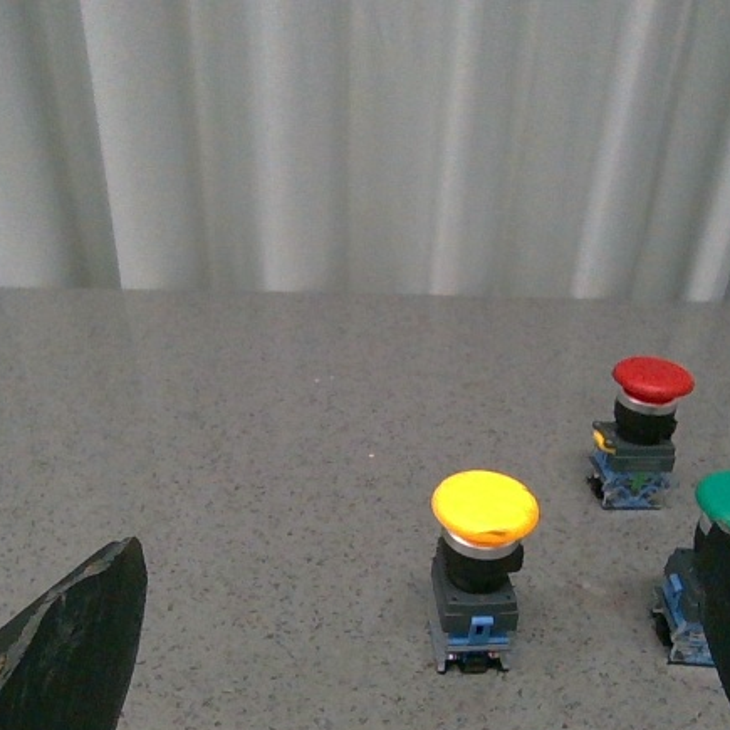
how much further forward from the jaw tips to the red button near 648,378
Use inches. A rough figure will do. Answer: 8 in
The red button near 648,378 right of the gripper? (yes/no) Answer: yes
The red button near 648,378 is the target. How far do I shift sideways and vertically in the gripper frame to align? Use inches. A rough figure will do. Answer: right: 5 in, down: 3 in
